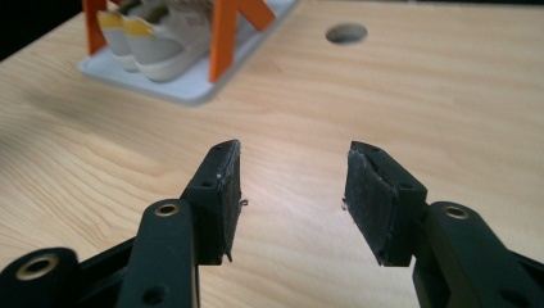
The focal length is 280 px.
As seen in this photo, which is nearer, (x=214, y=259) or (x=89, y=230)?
(x=214, y=259)

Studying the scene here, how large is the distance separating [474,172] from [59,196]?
0.349m

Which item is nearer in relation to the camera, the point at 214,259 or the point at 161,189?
the point at 214,259

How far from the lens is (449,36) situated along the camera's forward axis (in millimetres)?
299

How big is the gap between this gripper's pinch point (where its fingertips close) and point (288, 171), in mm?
117

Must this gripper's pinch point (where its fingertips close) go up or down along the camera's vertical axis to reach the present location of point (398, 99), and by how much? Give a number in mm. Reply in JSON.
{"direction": "up", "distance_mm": 56}

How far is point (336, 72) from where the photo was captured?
11.64 inches

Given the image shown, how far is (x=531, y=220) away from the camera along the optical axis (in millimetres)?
174

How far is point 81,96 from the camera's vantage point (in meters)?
0.359

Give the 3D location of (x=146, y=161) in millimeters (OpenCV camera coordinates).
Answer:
(-119, 7, 265)

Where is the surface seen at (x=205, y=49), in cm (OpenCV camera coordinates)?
(-8.0, -12.7, 33.8)

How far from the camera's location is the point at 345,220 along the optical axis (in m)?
0.195

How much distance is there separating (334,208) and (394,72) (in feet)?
0.538

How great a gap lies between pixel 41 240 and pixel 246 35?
30.5cm

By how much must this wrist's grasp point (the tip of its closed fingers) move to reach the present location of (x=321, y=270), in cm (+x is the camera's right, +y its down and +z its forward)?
(2.3, 6.8, 6.5)

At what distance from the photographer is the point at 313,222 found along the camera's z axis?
0.198m

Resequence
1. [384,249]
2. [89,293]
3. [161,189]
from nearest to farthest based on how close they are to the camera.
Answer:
[89,293], [384,249], [161,189]

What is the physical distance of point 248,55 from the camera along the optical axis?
343mm

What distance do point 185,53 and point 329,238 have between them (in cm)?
25.4

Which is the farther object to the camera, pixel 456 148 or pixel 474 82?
pixel 474 82

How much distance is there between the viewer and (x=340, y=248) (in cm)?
18.4

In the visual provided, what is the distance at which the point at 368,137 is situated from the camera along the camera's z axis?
0.773 feet

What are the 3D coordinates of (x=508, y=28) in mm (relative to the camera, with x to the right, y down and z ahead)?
(247, -130, 289)

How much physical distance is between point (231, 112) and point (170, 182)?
93 millimetres

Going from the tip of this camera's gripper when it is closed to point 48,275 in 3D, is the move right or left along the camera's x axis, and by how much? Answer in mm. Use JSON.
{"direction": "left", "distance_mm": 51}

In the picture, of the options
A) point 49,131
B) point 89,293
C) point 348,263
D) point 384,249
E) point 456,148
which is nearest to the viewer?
point 89,293

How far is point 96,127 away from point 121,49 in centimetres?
9.9
